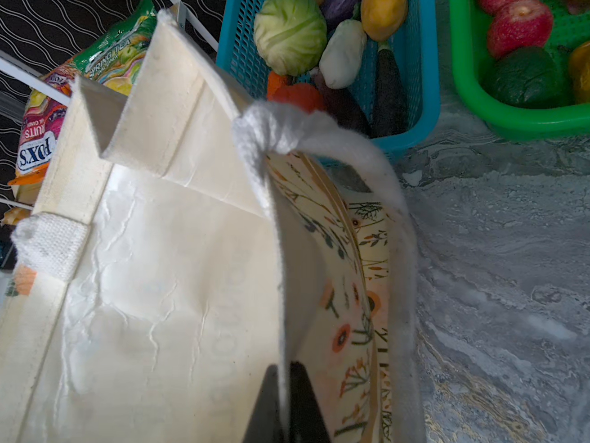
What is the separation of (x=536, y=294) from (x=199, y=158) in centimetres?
31.3

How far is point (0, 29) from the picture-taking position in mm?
532

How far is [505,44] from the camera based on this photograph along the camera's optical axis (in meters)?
0.30

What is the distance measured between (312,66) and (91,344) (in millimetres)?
377

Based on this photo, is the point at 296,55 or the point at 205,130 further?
the point at 296,55

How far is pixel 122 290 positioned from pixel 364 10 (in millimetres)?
387

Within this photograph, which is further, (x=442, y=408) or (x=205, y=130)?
(x=442, y=408)

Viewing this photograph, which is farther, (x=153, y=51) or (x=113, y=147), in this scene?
(x=113, y=147)

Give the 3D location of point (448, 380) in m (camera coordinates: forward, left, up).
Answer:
(0.297, -0.145, -0.141)

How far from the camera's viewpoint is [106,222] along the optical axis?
202mm

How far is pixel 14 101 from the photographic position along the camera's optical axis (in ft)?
2.27

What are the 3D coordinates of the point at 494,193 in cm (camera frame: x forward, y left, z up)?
(31.8, -20.6, 2.8)

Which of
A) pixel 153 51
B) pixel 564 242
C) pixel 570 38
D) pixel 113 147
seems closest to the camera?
pixel 153 51

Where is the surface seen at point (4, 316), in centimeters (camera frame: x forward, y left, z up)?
(19.8, 19.5, -5.9)

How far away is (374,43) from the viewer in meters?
0.40

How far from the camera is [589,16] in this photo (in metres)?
0.30

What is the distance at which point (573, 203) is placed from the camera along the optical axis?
0.950 feet

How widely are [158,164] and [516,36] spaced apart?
345 mm

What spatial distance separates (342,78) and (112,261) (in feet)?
0.97

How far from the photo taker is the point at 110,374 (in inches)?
8.27

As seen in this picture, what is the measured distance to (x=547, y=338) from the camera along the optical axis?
0.28 m

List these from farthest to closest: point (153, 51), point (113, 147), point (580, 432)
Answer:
1. point (580, 432)
2. point (113, 147)
3. point (153, 51)

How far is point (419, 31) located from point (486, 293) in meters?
0.25
